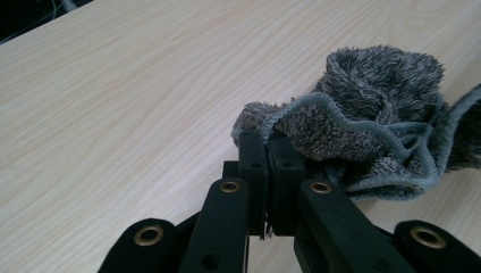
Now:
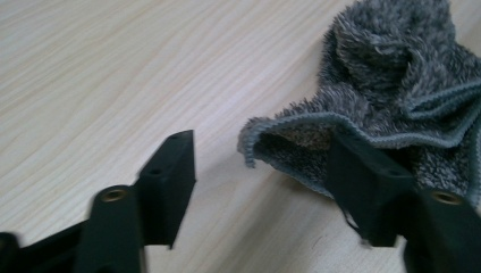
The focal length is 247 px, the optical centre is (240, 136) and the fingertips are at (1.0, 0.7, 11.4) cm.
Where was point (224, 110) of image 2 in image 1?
[225, 149]
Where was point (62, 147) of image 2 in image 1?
[78, 182]
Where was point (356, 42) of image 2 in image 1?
[343, 81]
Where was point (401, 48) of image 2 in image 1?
[378, 97]
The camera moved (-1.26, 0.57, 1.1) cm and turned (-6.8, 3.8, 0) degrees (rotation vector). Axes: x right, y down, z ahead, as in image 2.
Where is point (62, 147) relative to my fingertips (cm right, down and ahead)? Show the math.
In image 1: (78, 182)
Lens distortion: small
Without the rotation = (78, 182) rotated by (6.8, -3.8, 0) degrees = (56, 154)
Shift in y = 154 − 147 = 7 px, too small to triangulate
Estimated depth ≈ 17.5 cm
Right of the camera = (x − centre x) × depth / focal length = (62 − 240) × 17.5 / 247 = -12.6 cm
Down from the camera = (y − centre y) × depth / focal length = (147 − 136) × 17.5 / 247 = 0.8 cm
Offset = (right, down, depth) − fingertips = (-12.6, 0.8, 17.5) − (1.0, 0.7, 11.4) = (-13.6, 0.1, 6.1) cm
Between the fingers? no
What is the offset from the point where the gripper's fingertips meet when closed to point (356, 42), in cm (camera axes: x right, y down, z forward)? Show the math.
In image 1: (343, 81)
Lens distortion: small
Without the rotation = (343, 81) rotated by (6.8, -3.8, 0) degrees = (327, 51)
Shift in x = 327 − 356 = -29 px
Pixels from centre = 327 − 240 = 87 px
Depth = (focal length × move right − pixels from centre × move ahead) / shift = (247 × (-1.26) − 87 × 1.1) / (-29) = (-311.22 − 95.7) / (-29) = -406.92 / (-29) = 14.0 cm
Right of the camera = (x − centre x) × depth / focal length = (356 − 240) × 14.0 / 247 = 6.6 cm
Down from the camera = (y − centre y) × depth / focal length = (42 − 136) × 14.0 / 247 = -5.3 cm
Offset = (right, down, depth) − fingertips = (6.6, -5.3, 14.0) − (1.0, 0.7, 11.4) = (5.6, -6.0, 2.6) cm
Between the fingers? no
